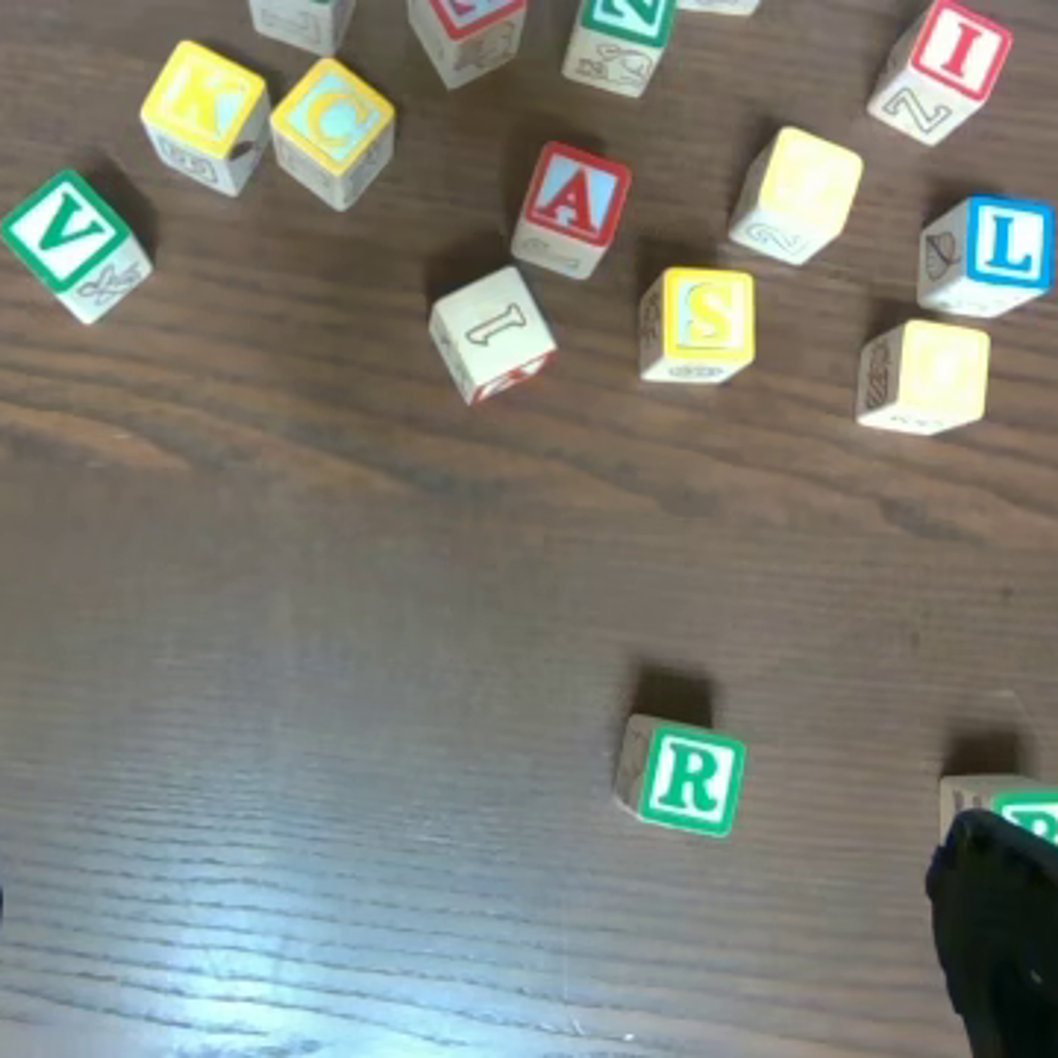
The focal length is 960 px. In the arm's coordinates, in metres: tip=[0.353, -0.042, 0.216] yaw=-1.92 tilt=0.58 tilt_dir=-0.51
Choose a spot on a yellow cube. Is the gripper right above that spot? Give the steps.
Yellow cube: at (930, 357)
Spot straight below the gripper: (384, 706)
Gap right in the image ≈ 0.175 m
Gap up in the image ≈ 0.115 m
Image right, in the arm's axes = (cos(yaw), sin(yaw)) = (cos(-1.92), sin(-1.92)) = (-0.342, -0.940)
Image up, in the arm's axes = (-sin(yaw), cos(yaw)) = (0.940, -0.342)
Move = gap right · image right + gap up · image up = 0.175 · (-0.342, -0.940) + 0.115 · (0.940, -0.342) = (0.048, -0.204) m
Goal = tip + move = (0.353, -0.042) + (0.048, -0.204) = (0.401, -0.246) m
Distance to move = √(0.048² + (-0.204)²) = 0.210 m
Lined up (within 0.02 m)? 0.210 ≥ 0.02, so no
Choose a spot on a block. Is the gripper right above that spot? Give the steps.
Block: at (204, 107)
Spot straight below the gripper: (384, 706)
Gap right in the image ≈ -0.060 m
Gap up in the image ≈ 0.187 m
Image right, in the arm's axes = (cos(yaw), sin(yaw)) = (cos(-1.92), sin(-1.92)) = (-0.342, -0.940)
Image up, in the arm's axes = (-sin(yaw), cos(yaw)) = (0.940, -0.342)
Move = gap right · image right + gap up · image up = -0.060 · (-0.342, -0.940) + 0.187 · (0.940, -0.342) = (0.196, -0.008) m
Goal = tip + move = (0.353, -0.042) + (0.196, -0.008) = (0.549, -0.050) m
Distance to move = √(0.196² + (-0.008)²) = 0.196 m
Lined up (within 0.02 m)? 0.196 ≥ 0.02, so no
